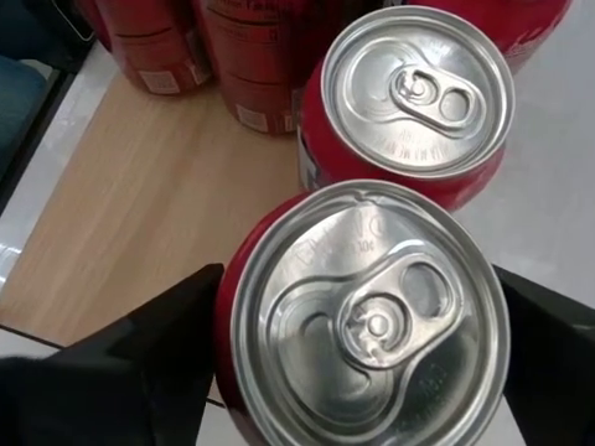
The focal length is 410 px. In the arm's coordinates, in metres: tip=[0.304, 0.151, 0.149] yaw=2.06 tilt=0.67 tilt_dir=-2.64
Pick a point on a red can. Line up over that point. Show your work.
Red can: pixel (366, 323)
Going straight down, the gripper lands at: (352, 292)
Error right in the image ≈ -0.001 m
Error up in the image ≈ -0.011 m
Image right, in the arm's axes = (cos(yaw), sin(yaw)) = (cos(2.06), sin(2.06)) = (-0.470, 0.883)
Image up, in the arm's axes = (-sin(yaw), cos(yaw)) = (-0.883, -0.470)
Move = error right * image right + error up * image up = -0.001 * (-0.470, 0.883) + (-0.011) * (-0.883, -0.470) = (0.010, 0.004) m
Goal = tip + move = (0.304, 0.151) + (0.010, 0.004) = (0.314, 0.155) m
Distance to move = sqrt(0.010^2 + 0.004^2) = 0.011 m
Lined up before the move (within 0.02 m)? 0.011 < 0.02, so yes
